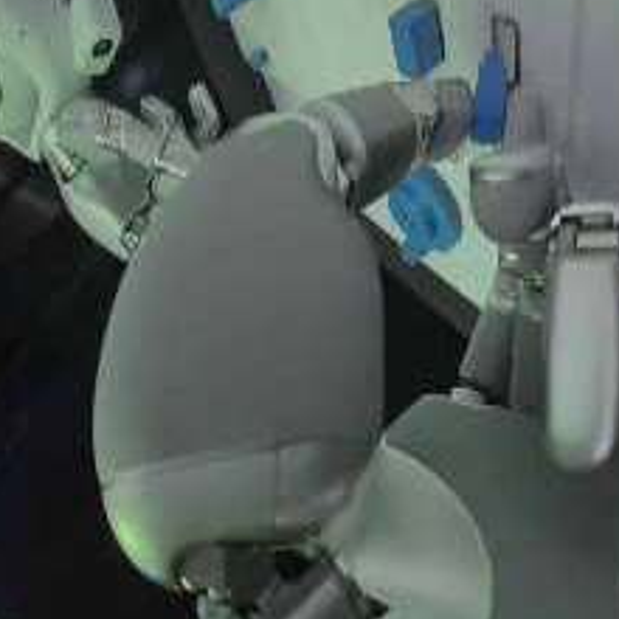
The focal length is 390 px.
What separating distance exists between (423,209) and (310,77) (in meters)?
0.113

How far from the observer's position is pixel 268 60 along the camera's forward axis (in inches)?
11.23

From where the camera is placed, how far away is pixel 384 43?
0.527ft

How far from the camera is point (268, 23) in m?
0.252

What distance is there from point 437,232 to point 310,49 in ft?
0.409

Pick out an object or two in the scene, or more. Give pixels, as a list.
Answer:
- small blue peg (488,97)

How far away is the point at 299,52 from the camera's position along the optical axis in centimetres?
23.8

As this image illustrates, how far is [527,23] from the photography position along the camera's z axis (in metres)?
0.092

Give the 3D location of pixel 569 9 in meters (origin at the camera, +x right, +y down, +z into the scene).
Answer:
(0.074, -0.069, 0.077)

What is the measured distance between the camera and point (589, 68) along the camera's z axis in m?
0.085

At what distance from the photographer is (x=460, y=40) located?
11.9 centimetres

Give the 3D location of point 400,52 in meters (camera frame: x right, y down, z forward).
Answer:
(0.031, -0.076, 0.125)

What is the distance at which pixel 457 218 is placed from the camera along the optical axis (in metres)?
0.197
